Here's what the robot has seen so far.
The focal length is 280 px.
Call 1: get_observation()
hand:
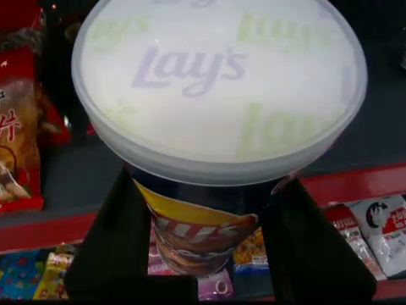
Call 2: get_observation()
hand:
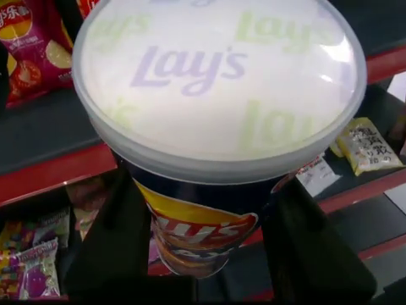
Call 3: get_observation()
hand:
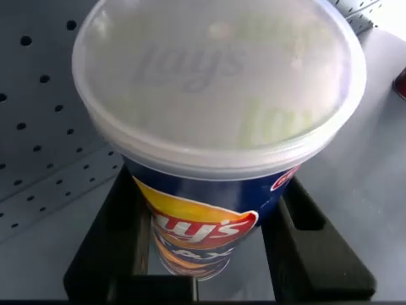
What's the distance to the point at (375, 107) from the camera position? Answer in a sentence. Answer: It's roughly 37cm from the lens.
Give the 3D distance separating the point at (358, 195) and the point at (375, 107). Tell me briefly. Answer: 14cm
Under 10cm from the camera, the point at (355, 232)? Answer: no
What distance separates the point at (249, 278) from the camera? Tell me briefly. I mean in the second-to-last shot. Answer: Close to 101cm.
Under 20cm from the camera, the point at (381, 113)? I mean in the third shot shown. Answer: no
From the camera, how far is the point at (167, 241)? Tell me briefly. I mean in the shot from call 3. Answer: About 10cm.
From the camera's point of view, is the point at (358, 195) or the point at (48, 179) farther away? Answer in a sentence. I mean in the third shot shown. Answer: It's the point at (358, 195).
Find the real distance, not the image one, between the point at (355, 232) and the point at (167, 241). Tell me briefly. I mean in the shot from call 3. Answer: Just about 23cm.
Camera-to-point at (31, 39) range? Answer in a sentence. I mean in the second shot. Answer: The depth is 44cm.
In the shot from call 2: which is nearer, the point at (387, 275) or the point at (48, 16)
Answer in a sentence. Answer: The point at (48, 16) is nearer.
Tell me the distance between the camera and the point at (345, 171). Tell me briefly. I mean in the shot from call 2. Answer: Estimated at 80cm.
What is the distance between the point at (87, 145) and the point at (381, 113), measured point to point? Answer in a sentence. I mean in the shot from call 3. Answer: It comes to 35cm.
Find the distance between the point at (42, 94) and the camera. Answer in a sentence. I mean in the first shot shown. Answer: It's about 49cm away.
